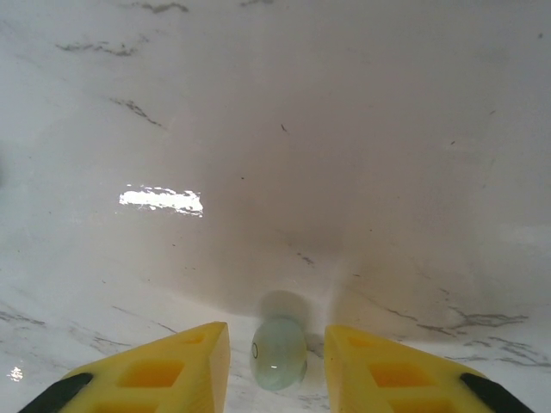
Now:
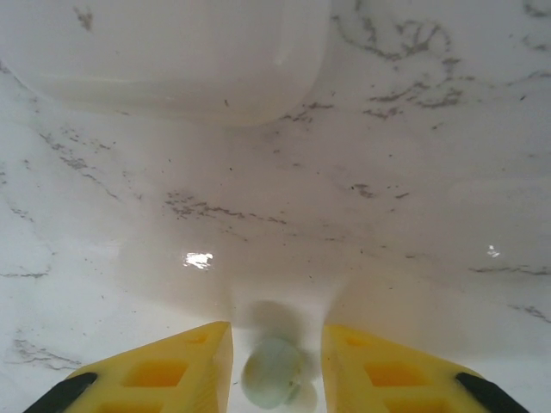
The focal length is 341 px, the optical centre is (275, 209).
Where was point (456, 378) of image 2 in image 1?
on the gripper
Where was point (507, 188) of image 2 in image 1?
out of view
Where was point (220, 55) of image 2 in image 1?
out of view
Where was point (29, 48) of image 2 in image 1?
out of view
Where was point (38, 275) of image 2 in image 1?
out of view
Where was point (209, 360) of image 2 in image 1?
on the gripper
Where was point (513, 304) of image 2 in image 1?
[111, 96]
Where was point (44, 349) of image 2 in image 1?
out of view
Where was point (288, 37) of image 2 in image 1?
out of view
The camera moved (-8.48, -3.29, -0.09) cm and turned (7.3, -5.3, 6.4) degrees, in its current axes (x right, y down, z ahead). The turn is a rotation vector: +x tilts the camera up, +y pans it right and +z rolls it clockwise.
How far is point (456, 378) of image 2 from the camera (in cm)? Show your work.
Match in image 1: it moves with the camera, so can't triangulate
Depth by eye ≈ 6.2 cm
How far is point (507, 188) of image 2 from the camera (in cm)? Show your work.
Match in image 1: out of view, so can't triangulate
Depth by eye ≈ 6.8 cm
